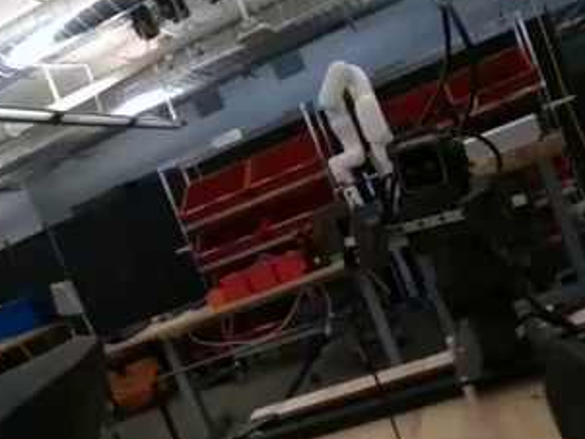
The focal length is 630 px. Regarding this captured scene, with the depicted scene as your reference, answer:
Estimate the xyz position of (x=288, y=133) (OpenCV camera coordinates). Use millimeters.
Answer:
(-25, -505, 3776)

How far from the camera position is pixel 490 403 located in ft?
2.168

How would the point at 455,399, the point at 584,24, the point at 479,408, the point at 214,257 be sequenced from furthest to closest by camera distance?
1. the point at 584,24
2. the point at 214,257
3. the point at 455,399
4. the point at 479,408

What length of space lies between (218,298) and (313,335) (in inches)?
23.80

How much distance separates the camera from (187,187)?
12.311ft

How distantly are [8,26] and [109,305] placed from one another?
168.8cm

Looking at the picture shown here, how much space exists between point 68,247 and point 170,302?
665 mm

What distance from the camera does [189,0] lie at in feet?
13.679

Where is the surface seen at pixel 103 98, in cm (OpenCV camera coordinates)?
(-135.3, -86.4, 456.0)

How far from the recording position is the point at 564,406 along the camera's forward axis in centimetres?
10.3

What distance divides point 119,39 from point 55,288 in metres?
1.724

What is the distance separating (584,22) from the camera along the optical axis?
163.13 inches

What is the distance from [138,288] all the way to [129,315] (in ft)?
0.537

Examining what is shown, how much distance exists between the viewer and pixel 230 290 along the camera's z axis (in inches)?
130.15

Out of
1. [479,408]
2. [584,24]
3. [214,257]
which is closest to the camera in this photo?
[479,408]

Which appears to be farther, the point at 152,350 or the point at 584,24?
the point at 584,24

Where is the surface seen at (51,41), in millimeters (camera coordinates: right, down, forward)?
(-1410, -1034, 3730)

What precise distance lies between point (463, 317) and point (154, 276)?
2.999m

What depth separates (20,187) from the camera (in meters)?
4.659

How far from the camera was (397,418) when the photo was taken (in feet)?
2.341

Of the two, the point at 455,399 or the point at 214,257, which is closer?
the point at 455,399

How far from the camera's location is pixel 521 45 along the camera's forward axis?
12.779 ft

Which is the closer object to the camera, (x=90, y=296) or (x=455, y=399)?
(x=455, y=399)
